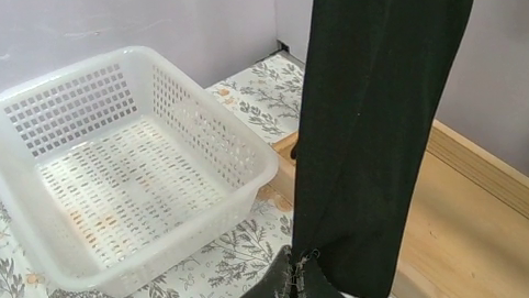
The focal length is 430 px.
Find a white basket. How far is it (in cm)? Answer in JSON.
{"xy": [119, 167], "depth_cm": 61.8}
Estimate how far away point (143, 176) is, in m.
0.608
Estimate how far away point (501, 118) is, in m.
0.587
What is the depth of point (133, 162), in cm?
62.6
